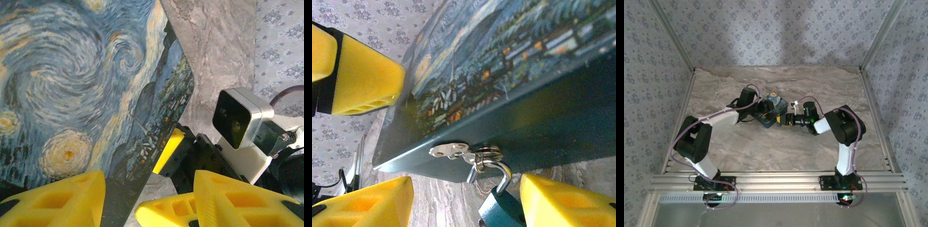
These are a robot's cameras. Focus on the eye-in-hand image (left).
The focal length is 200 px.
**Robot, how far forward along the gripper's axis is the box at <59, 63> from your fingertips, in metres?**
roughly 0.015 metres

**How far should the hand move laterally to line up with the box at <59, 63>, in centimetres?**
left 3.9 centimetres

